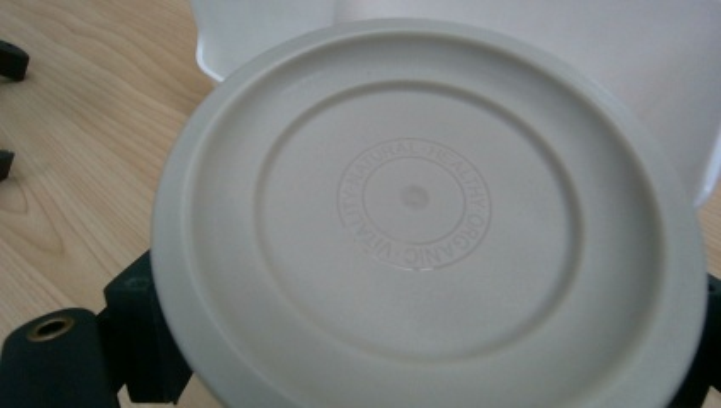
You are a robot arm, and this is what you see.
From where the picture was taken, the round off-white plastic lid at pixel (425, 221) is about 3.1 inches away.
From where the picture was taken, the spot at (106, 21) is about 11.9 inches away.
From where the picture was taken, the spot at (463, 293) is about 2.8 inches away.
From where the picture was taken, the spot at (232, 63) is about 8.9 inches away.
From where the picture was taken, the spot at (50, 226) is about 7.9 inches away.
